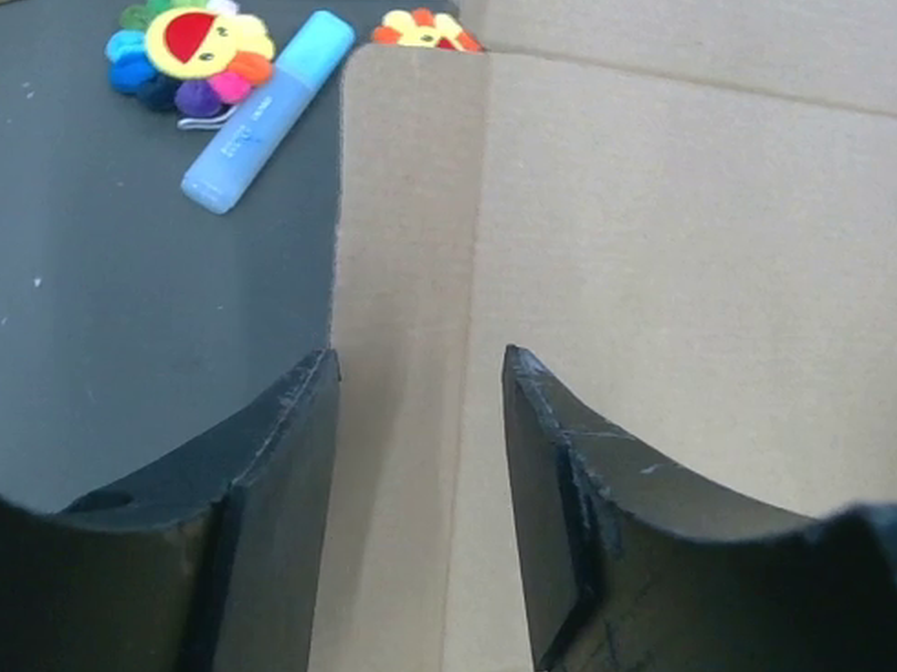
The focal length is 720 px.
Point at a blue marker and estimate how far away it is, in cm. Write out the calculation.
Position in the image: (231, 163)
Endpoints: (248, 95), (291, 128)
Size in the image = √((291 − 248)² + (128 − 95)²) = 54 px
Real size ≈ 2.3 cm
Distance = focal length × real size / size in the image = 720 × 2.3 / 54 = 30.7 cm
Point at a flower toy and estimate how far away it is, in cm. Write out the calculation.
Position in the image: (187, 53)
Endpoints: (121, 19), (255, 86)
Size in the image = √((255 − 121)² + (86 − 19)²) = 150 px
Real size ≈ 6.7 cm
Distance = focal length × real size / size in the image = 720 × 6.7 / 150 = 32.2 cm
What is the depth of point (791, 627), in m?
0.038
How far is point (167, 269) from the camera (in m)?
0.285
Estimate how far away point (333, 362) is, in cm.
14.0
